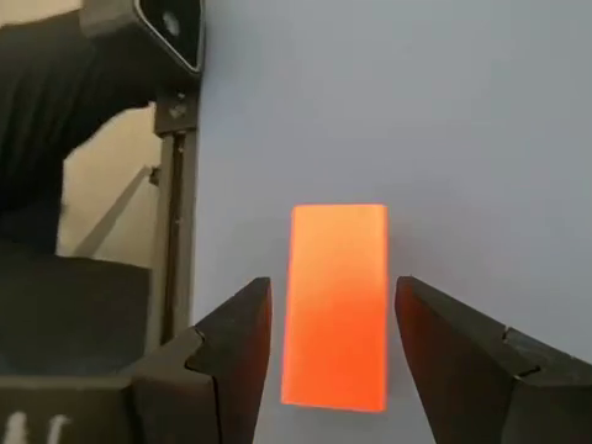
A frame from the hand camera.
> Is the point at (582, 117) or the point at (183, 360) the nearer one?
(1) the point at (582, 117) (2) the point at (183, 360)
2
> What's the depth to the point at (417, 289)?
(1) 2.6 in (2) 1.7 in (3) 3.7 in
3
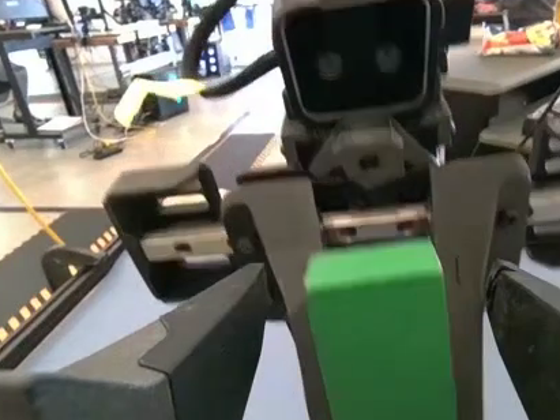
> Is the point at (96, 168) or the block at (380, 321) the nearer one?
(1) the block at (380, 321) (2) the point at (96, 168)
1
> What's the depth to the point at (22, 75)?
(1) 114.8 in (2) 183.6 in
2
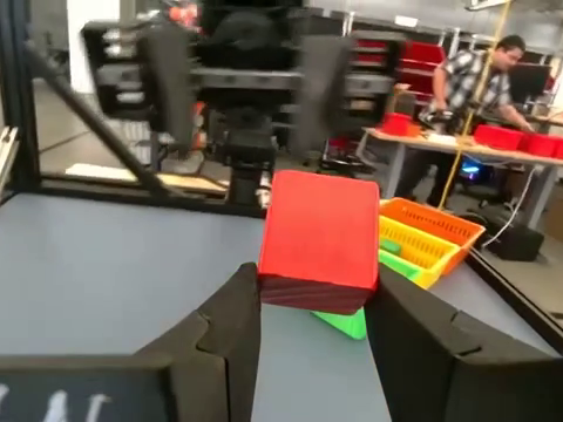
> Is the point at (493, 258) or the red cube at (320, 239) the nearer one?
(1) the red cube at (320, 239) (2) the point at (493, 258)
1
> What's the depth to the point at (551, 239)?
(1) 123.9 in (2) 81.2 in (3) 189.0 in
1
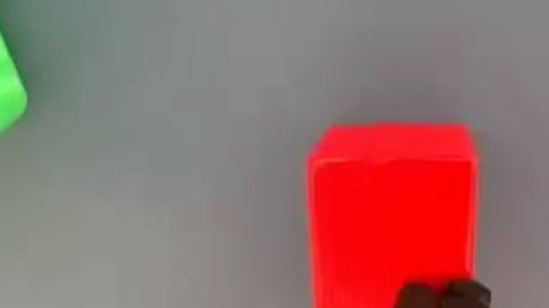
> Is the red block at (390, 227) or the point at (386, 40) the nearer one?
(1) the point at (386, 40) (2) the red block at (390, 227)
2
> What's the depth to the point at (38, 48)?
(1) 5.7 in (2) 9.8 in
1
